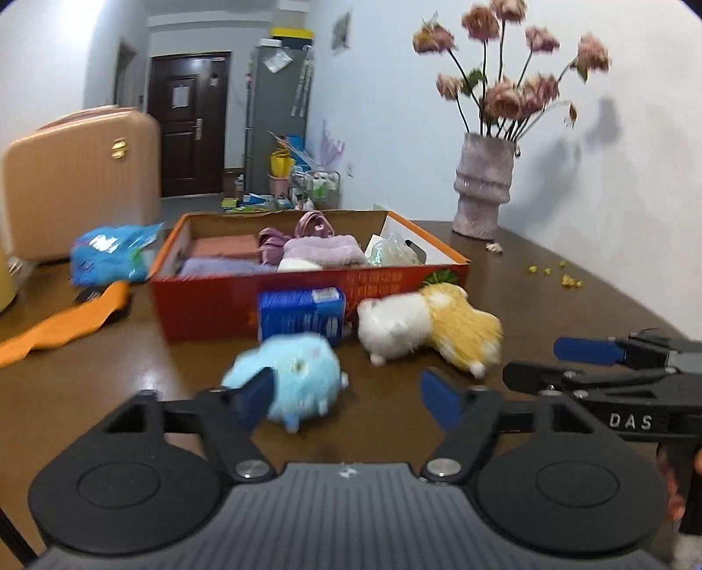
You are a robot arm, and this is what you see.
the blue packet at (112,254) distance from the spot at (263,151) = 2701 millimetres
true distance the orange-red box at (307,285) to the yellow plush at (465,329) = 142 millimetres
the white plush at (393,326)-to-blue packet at (112,254) depth gap = 74 millimetres
est. distance the blue tissue pack at (303,313) to the light blue plush toy at (299,377) = 70 millimetres
the orange-red box at (307,285) depth estimate = 284 millimetres
